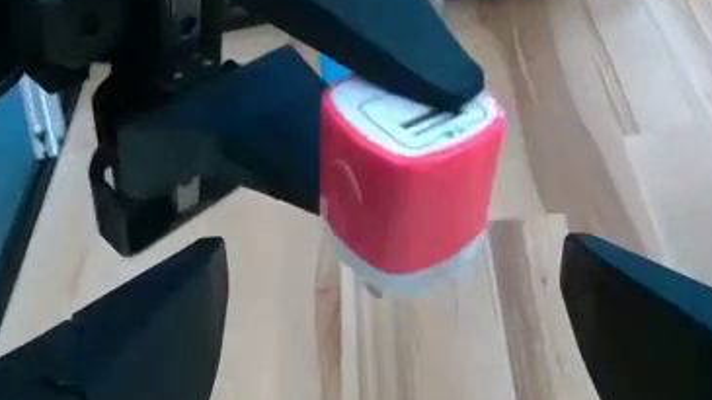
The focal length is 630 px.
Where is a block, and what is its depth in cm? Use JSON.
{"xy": [408, 170], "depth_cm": 10.7}
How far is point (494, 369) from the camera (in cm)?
32.0
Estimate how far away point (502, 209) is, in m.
0.376
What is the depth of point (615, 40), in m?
0.436
